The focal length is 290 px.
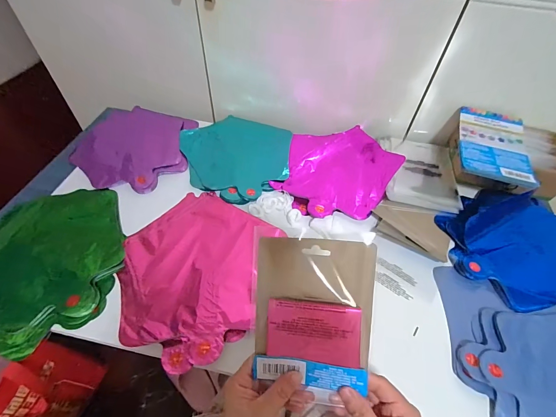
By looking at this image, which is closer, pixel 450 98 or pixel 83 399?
pixel 450 98

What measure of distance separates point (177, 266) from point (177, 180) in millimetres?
192

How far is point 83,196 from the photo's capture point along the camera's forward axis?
53.5 cm

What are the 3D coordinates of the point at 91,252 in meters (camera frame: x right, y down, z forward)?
(-0.293, 0.069, 0.459)

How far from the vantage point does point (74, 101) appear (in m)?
0.906

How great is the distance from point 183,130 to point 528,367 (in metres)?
0.703

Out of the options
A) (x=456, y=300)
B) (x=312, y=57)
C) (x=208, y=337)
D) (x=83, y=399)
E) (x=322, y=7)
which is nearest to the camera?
(x=208, y=337)

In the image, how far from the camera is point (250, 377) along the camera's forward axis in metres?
0.301

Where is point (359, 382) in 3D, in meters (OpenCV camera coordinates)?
(0.079, 0.168, 0.282)

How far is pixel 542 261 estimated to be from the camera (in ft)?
1.554

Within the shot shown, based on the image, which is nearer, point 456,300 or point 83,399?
point 456,300

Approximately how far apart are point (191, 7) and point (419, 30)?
44.1cm

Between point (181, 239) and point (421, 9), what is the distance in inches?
22.26

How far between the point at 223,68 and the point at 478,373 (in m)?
0.688

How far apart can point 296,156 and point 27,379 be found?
2.736 feet

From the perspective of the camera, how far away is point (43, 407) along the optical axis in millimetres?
748

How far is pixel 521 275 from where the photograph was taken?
452mm

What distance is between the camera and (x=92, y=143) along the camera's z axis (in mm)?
636

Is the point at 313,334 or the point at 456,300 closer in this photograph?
the point at 313,334

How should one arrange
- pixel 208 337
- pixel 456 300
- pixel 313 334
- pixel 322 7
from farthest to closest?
1. pixel 322 7
2. pixel 456 300
3. pixel 208 337
4. pixel 313 334

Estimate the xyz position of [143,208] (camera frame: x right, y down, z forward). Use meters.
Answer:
(-0.234, 0.000, 0.509)

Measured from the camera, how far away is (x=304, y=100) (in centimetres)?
66.7

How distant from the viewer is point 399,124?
66.2 cm
